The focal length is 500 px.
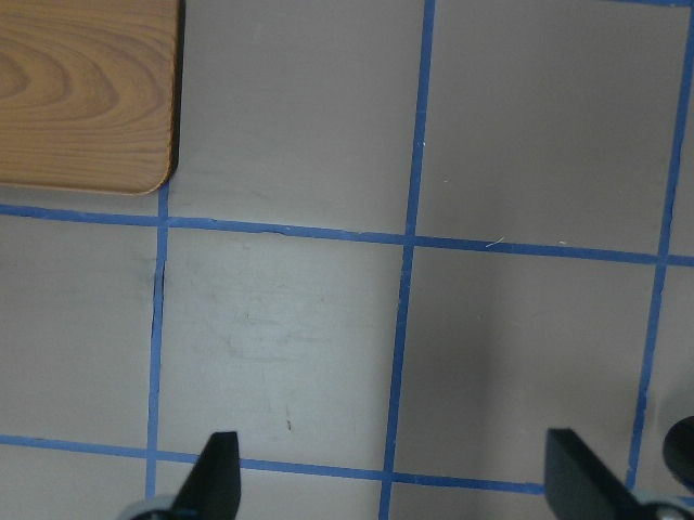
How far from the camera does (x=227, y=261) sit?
493mm

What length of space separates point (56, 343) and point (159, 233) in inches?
6.16

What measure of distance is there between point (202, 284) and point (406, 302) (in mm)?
202

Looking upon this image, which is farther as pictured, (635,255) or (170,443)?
(170,443)

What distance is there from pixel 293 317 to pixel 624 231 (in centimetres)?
32.8

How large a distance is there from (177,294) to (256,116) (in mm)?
191

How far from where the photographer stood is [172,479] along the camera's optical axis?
20.21 inches

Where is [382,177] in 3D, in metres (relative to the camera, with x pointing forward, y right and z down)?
(0.481, 0.029, -0.079)

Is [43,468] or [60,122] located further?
[43,468]

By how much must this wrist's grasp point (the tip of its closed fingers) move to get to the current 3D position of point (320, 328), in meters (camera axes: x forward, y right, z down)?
(0.335, -0.043, 0.010)

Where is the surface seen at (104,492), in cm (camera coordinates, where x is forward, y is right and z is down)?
(51.7, -25.6, 24.2)

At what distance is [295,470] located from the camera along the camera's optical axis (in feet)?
1.665

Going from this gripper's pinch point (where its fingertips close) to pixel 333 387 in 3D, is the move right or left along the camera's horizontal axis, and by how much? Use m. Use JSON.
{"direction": "left", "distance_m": 0.030}

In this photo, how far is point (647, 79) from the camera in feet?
1.523

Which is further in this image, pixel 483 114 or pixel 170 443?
pixel 170 443

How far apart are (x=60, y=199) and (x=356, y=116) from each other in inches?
11.89

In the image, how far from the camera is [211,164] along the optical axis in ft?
1.593

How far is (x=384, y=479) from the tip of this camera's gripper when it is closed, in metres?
0.382

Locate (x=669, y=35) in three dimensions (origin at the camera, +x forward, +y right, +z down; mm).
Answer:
(460, 293, -207)

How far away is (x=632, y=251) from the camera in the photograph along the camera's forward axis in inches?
18.83

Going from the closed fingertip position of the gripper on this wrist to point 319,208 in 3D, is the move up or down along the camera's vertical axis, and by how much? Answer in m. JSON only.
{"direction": "up", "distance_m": 0.107}

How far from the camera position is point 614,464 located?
0.496 m

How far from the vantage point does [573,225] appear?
47.8cm

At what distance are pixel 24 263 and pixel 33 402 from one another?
14.3 centimetres

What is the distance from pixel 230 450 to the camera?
5.34 inches
